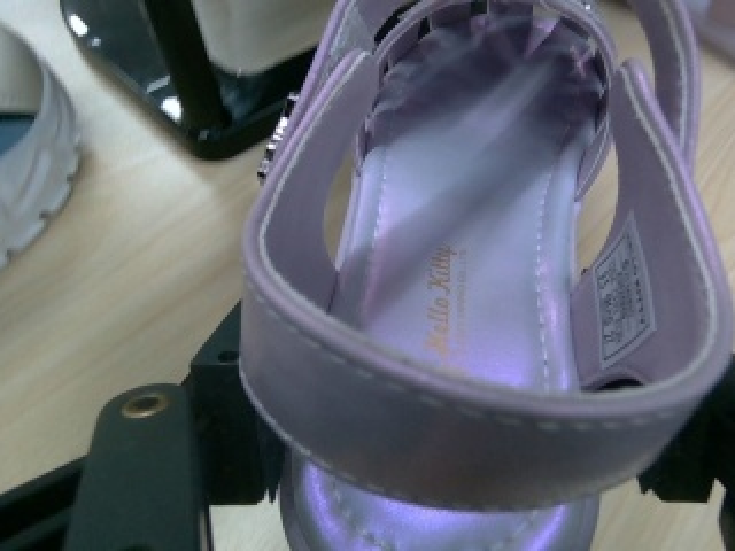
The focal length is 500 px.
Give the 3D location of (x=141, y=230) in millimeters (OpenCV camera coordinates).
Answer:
(-84, -17, 190)

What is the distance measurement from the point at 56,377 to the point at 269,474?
0.110 m

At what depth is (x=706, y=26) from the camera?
254 mm

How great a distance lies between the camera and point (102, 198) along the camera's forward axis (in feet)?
0.657

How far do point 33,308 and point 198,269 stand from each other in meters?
0.054

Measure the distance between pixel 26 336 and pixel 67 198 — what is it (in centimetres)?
6.1

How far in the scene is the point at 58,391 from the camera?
0.504 feet

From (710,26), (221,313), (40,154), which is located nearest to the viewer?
(221,313)

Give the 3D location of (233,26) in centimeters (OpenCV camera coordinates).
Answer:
(-7.2, -13.4, 27.1)

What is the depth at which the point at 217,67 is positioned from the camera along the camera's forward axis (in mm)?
230

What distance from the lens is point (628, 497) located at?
130mm

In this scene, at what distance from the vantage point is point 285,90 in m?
0.220

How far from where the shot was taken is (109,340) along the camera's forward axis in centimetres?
16.3

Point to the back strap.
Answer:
(460, 423)

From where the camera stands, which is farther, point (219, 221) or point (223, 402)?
point (219, 221)

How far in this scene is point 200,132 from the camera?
20.4cm

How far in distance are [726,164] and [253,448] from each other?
0.752 ft

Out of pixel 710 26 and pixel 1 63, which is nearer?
pixel 1 63
